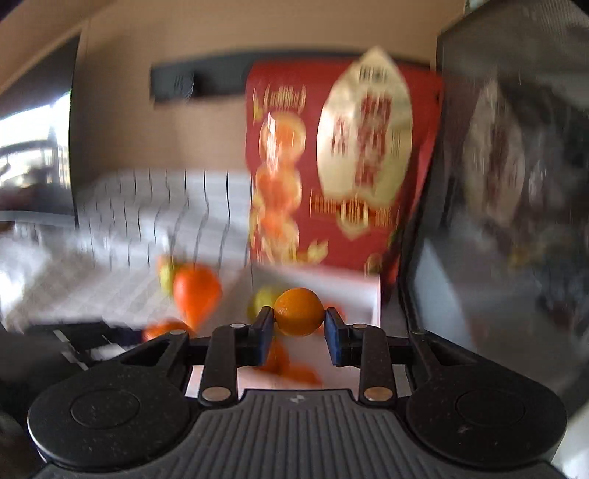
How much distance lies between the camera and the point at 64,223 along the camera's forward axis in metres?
0.43

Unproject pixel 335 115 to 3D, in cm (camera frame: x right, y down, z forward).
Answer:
(4.8, -16.6, 31.4)

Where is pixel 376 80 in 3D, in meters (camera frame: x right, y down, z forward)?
(0.099, -0.210, 0.287)

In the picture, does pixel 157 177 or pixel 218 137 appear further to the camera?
pixel 157 177

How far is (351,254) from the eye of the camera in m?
0.38

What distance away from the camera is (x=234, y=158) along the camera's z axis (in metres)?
0.47

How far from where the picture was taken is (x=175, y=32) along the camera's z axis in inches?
14.01

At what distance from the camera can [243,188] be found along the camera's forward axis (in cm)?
49.0

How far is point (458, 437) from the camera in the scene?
3.7 cm

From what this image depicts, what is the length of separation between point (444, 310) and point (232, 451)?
0.954 ft

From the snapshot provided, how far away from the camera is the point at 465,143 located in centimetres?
29.5

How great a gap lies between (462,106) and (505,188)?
0.473 feet

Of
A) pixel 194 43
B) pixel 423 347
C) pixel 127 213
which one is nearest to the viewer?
pixel 423 347

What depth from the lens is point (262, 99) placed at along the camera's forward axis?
0.35 metres

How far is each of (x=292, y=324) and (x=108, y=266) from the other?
0.52 metres

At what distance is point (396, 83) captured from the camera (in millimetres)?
279

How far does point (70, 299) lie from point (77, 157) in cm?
38.2

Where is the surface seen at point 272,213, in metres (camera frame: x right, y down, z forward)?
(-0.035, -0.052, 0.404)

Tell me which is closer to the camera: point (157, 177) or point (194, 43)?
point (194, 43)

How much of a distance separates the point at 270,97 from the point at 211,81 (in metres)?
0.14

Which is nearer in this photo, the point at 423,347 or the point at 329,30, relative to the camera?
the point at 423,347

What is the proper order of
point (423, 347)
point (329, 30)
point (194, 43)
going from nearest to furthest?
point (423, 347) < point (329, 30) < point (194, 43)

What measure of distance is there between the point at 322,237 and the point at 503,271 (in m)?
0.24
